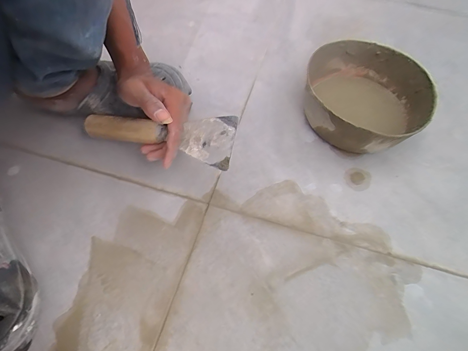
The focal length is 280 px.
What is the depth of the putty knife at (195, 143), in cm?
36.5
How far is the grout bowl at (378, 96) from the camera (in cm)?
42.5
